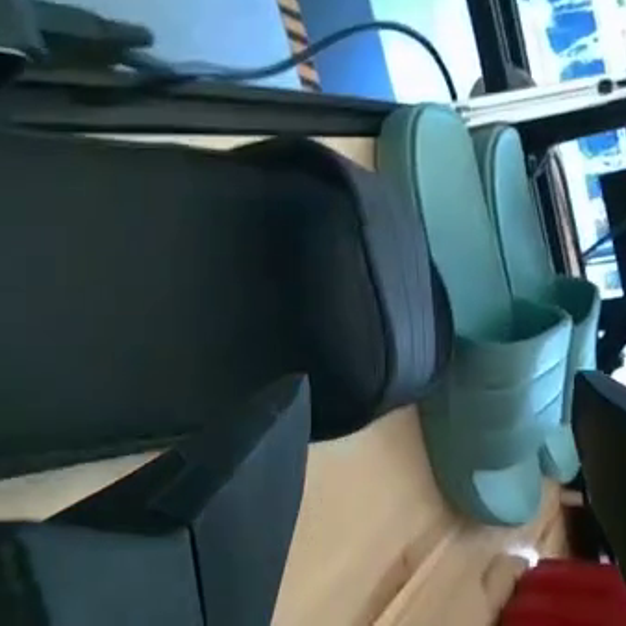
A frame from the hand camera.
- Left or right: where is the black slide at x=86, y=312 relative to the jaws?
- left
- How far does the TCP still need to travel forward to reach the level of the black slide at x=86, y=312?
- 42 millimetres
